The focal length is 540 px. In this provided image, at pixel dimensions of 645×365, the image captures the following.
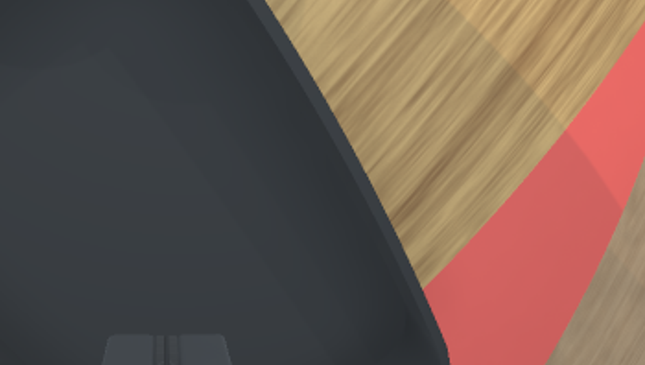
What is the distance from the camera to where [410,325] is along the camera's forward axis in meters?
0.287

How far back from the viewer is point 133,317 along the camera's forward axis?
244 millimetres

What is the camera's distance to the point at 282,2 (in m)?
0.214

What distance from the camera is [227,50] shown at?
0.212 metres

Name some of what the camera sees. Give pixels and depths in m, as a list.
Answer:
- tray [120, 190]: 0.219 m

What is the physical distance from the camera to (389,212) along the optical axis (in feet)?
0.874
